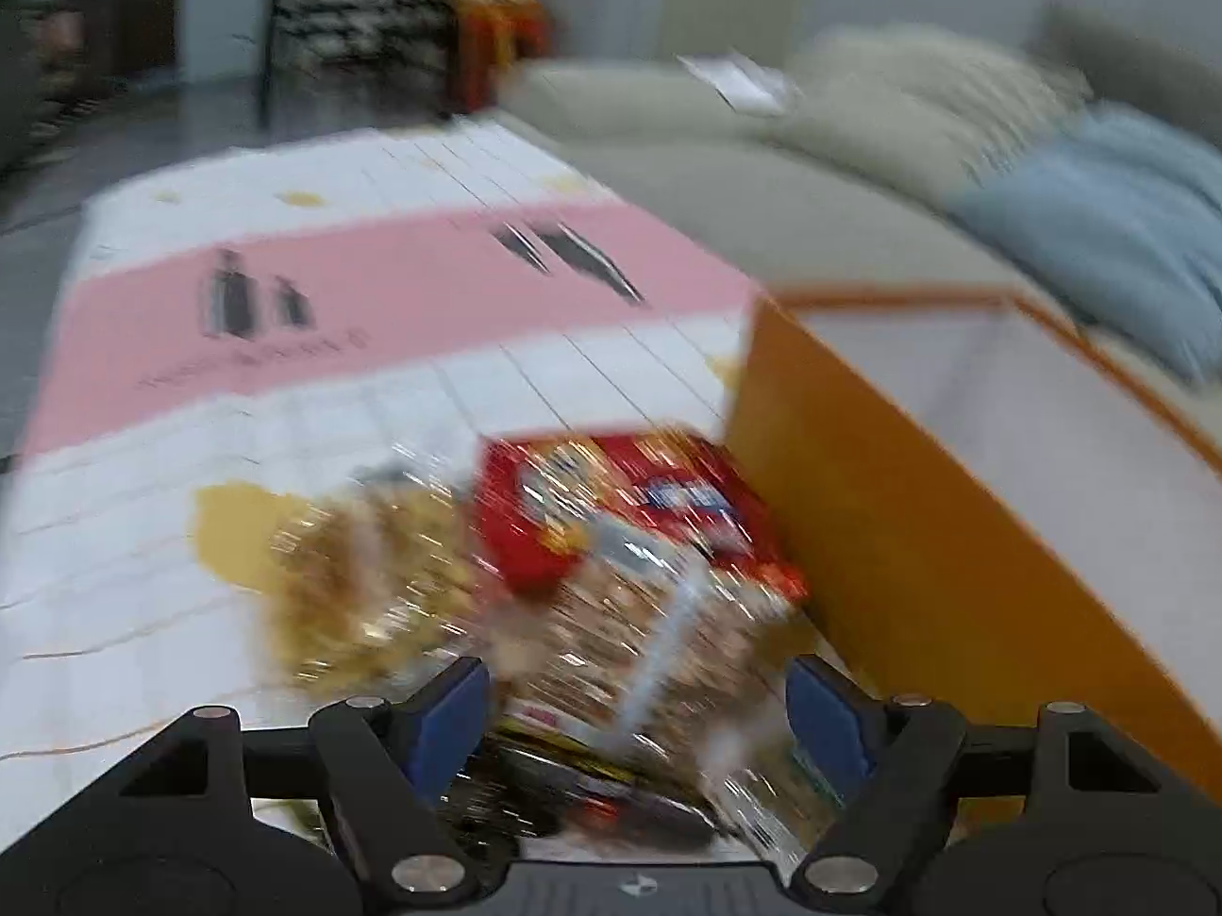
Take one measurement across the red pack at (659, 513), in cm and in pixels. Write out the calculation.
Physical span ≈ 11.3 cm
Endpoints: (476, 508), (768, 517)
Apparent span = sqrt((768 - 476)^2 + (517 - 508)^2) = 292 px
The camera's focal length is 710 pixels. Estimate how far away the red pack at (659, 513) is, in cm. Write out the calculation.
Distance from the camera = focal length * physical span / apparent span = 710 * 11.3 / 292 = 27.5 cm
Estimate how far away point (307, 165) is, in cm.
73.0
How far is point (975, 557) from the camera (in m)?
0.219
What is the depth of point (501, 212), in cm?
63.6
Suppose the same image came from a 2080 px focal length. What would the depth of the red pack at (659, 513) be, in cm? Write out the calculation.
Distance from the camera = focal length * physical span / apparent span = 2080 * 11.3 / 292 = 80.5 cm
